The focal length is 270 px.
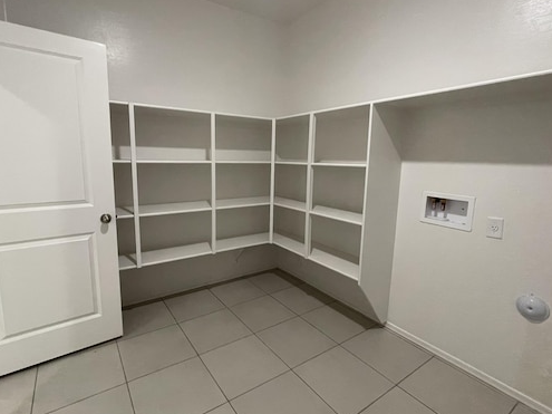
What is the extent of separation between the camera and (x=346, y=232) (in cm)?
254

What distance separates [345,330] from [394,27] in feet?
7.83

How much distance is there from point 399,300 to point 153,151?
95.5 inches

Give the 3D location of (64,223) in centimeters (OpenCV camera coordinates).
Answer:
(-139, 11, 171)

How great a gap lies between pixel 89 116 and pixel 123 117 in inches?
18.7

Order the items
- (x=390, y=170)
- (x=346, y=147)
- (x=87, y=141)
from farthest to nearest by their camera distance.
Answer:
(x=346, y=147)
(x=390, y=170)
(x=87, y=141)

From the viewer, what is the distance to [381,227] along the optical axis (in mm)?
2120

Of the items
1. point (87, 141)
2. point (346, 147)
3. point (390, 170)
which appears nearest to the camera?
point (87, 141)

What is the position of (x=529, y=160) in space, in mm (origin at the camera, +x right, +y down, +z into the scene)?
(1382, -261, 1556)

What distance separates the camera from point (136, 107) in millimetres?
2019

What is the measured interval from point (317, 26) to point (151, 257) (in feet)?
8.69

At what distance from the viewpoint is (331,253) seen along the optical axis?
2.56m

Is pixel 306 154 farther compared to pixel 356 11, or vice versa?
pixel 306 154

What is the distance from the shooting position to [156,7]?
2196 mm

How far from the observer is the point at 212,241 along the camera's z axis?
248 cm

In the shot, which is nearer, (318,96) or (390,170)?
(390,170)

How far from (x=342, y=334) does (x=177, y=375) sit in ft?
4.15

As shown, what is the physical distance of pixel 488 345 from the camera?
5.92ft

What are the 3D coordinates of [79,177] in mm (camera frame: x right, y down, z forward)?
(-1308, -195, 1733)

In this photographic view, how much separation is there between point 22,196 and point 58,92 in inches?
26.6

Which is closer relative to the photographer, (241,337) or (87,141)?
(87,141)

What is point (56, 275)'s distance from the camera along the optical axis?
5.70 ft

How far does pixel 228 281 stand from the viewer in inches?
120
